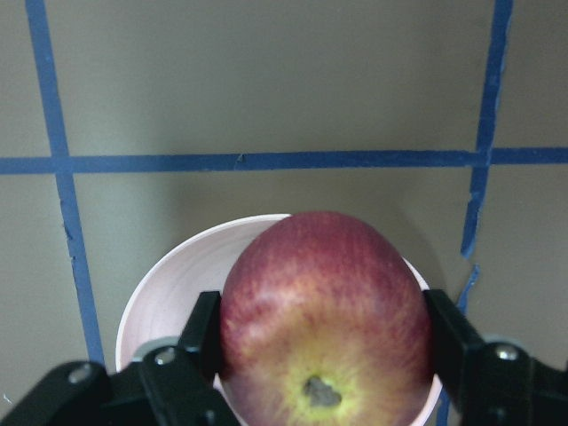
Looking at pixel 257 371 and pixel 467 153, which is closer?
pixel 257 371

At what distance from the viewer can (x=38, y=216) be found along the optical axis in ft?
0.794

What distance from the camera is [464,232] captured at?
250 millimetres

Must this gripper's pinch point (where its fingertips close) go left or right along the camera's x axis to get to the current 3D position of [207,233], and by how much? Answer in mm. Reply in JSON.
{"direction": "left", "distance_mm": 56}

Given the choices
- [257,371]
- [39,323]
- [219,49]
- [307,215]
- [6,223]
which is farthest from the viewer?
[39,323]

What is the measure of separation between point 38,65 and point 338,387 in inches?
8.56

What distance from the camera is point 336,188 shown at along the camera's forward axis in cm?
24.1

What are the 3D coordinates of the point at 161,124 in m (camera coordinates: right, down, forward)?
(-0.071, -0.048, 0.228)

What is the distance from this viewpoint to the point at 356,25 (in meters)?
0.215

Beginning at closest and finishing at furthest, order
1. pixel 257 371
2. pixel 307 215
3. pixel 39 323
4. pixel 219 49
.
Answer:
pixel 257 371, pixel 307 215, pixel 219 49, pixel 39 323

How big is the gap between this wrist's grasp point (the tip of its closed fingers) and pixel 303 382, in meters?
0.041

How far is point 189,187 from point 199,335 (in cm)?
13.3

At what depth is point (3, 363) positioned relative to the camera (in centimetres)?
27.2

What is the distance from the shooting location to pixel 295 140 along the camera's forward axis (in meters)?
0.232

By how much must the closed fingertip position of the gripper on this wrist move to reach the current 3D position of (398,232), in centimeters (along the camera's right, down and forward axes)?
(5.3, -2.6, 9.0)

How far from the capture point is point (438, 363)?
135mm

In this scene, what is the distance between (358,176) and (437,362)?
125mm

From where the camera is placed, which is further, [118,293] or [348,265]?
[118,293]

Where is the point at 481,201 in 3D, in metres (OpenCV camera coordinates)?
(0.112, -0.006, 0.245)

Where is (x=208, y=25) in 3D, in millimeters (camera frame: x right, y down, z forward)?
(-43, -96, 214)

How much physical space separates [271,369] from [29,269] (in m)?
0.203

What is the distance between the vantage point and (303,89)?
8.82 inches

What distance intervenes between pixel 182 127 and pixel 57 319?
0.149 meters

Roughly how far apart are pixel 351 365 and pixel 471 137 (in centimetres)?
16.6

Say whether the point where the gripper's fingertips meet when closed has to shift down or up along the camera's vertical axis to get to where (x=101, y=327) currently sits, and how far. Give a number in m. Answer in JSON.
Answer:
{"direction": "down", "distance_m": 0.035}

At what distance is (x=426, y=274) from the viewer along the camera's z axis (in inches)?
10.16
